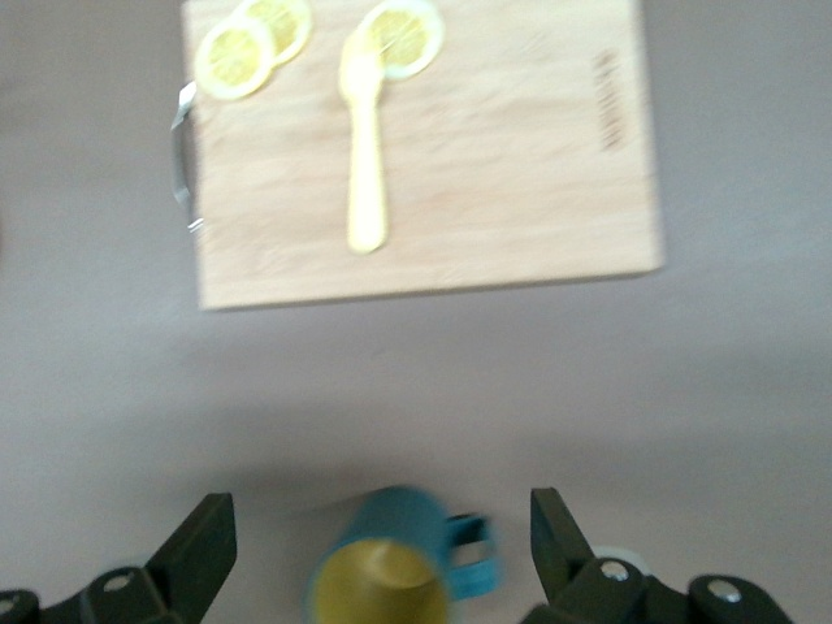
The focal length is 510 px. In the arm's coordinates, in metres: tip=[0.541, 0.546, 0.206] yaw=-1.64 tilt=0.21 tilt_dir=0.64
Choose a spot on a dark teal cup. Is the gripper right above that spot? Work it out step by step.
Dark teal cup: at (391, 572)
Going straight down, the gripper lands at: (441, 407)
Offset right in the picture ≈ -0.036 m
Offset up in the picture ≈ -0.115 m
Picture right, in the arm's axes = (cos(yaw), sin(yaw)) = (cos(-1.64), sin(-1.64)) = (-0.069, -0.998)
Picture up, in the arm's axes = (-sin(yaw), cos(yaw)) = (0.998, -0.069)
Move = offset right × picture right + offset up × picture up = -0.036 × (-0.069, -0.998) + (-0.115) × (0.998, -0.069) = (-0.112, 0.044) m
Goal = tip + move = (0.541, 0.546) + (-0.112, 0.044) = (0.429, 0.590) m
Distance to move = √((-0.112)² + 0.044²) = 0.120 m
Lined up (within 0.02 m)? 0.120 ≥ 0.02, so no
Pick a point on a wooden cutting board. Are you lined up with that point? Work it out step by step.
Wooden cutting board: at (518, 143)
Going straight down, the gripper lands at: (441, 407)
Offset right in the picture ≈ 0.058 m
Offset up in the picture ≈ 0.183 m
Picture right, in the arm's axes = (cos(yaw), sin(yaw)) = (cos(-1.64), sin(-1.64)) = (-0.069, -0.998)
Picture up, in the arm's axes = (-sin(yaw), cos(yaw)) = (0.998, -0.069)
Move = offset right × picture right + offset up × picture up = 0.058 × (-0.069, -0.998) + 0.183 × (0.998, -0.069) = (0.179, -0.071) m
Goal = tip + move = (0.541, 0.546) + (0.179, -0.071) = (0.720, 0.475) m
Distance to move = √(0.179² + (-0.071)²) = 0.193 m
Lined up (within 0.02 m)? 0.193 ≥ 0.02, so no
